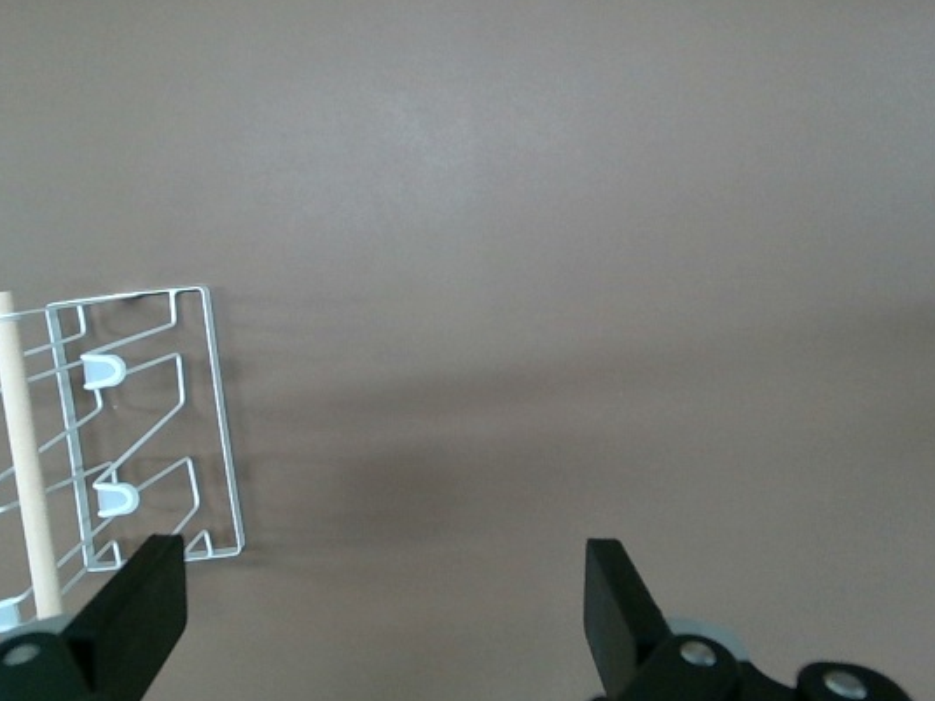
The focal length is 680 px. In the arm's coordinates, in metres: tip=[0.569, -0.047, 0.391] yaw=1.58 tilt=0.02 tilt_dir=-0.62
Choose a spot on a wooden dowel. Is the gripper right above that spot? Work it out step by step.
Wooden dowel: at (0, 303)
Going straight down, the gripper lands at: (425, 319)
Gap right in the image ≈ -0.239 m
Gap up in the image ≈ 0.038 m
Image right, in the arm's axes = (cos(yaw), sin(yaw)) = (cos(1.58), sin(1.58)) = (-0.009, 1.000)
Image up, in the arm's axes = (-sin(yaw), cos(yaw)) = (-1.000, -0.009)
Move = gap right × image right + gap up × image up = -0.239 × (-0.009, 1.000) + 0.038 × (-1.000, -0.009) = (-0.036, -0.239) m
Target = tip + move = (0.569, -0.047) + (-0.036, -0.239) = (0.533, -0.286) m
Distance to move = √((-0.036)² + (-0.239)²) = 0.242 m
Lined up (within 0.02 m)? 0.242 ≥ 0.02, so no
